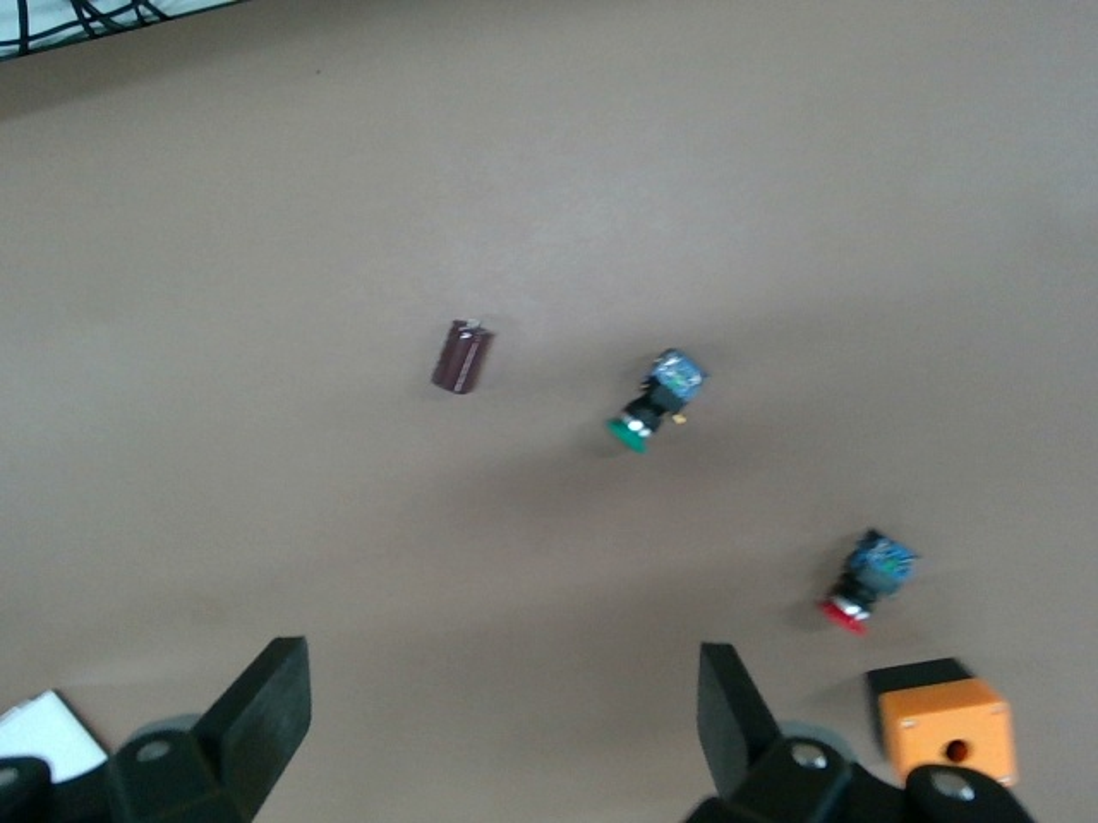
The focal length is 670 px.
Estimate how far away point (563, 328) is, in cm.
51.3
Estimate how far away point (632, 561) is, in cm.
54.4
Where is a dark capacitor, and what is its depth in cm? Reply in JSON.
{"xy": [467, 347], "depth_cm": 49.6}
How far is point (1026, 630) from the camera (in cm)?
53.9
